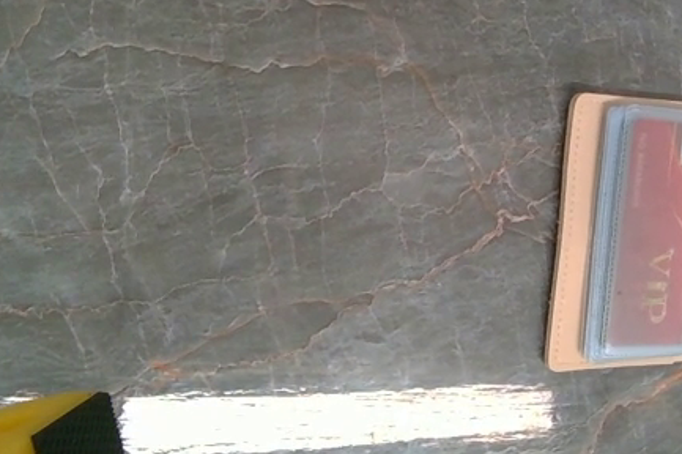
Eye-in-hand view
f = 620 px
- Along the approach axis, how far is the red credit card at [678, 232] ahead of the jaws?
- 14 centimetres.
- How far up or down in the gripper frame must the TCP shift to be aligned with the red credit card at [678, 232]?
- Down by 4 centimetres.
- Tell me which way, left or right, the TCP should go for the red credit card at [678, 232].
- Right.
